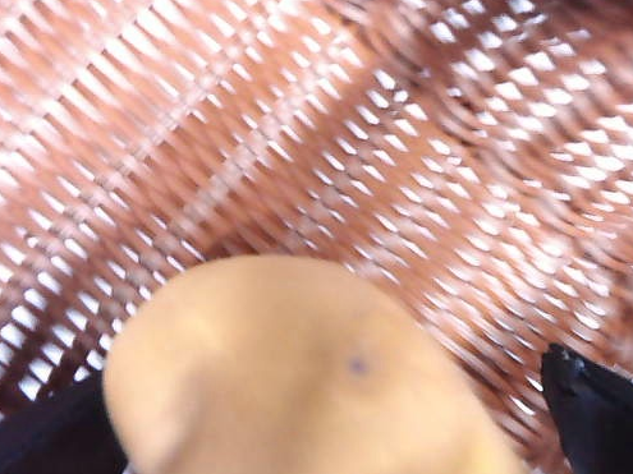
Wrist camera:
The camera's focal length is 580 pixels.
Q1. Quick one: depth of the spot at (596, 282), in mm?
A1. approx. 185 mm

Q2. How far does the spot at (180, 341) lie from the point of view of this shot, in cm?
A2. approx. 9.5 cm

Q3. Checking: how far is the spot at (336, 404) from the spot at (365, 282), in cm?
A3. approx. 2.5 cm

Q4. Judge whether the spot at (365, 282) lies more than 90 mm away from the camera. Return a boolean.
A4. true

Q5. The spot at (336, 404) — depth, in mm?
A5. approx. 93 mm

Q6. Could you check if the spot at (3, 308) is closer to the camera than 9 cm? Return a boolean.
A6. false

